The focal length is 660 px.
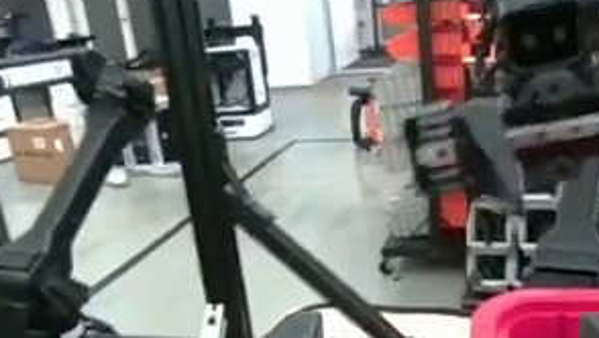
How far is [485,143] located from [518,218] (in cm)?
190.5

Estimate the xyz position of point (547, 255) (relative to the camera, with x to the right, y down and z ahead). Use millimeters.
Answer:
(237, 83, 607)

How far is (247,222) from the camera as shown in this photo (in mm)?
671

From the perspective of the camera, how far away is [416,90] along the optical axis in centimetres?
255.4

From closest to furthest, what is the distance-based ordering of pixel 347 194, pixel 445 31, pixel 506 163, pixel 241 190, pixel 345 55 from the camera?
pixel 506 163, pixel 241 190, pixel 445 31, pixel 347 194, pixel 345 55

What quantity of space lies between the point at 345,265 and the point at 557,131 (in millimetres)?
2559

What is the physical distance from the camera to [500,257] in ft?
7.282

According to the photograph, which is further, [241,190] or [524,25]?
[241,190]

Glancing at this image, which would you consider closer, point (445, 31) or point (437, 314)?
point (437, 314)

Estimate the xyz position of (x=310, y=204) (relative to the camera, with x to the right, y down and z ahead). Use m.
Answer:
(0.072, 0.205, 3.754)

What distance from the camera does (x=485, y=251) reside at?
2.194m

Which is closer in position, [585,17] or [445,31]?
[585,17]

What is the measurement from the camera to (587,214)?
62.0 cm

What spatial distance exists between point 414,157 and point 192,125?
0.290 m

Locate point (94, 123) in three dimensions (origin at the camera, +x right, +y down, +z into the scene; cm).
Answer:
(-23.2, -5.1, 80.5)

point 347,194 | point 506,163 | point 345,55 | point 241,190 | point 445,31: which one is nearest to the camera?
point 506,163

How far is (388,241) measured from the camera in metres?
2.873

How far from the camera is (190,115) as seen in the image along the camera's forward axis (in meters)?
0.651

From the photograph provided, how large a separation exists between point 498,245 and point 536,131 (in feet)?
6.185

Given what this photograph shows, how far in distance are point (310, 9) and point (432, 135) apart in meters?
5.191

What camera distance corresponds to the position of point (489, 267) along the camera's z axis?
225.4cm

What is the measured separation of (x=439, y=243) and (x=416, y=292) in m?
0.223

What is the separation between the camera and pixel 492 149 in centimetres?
37.2
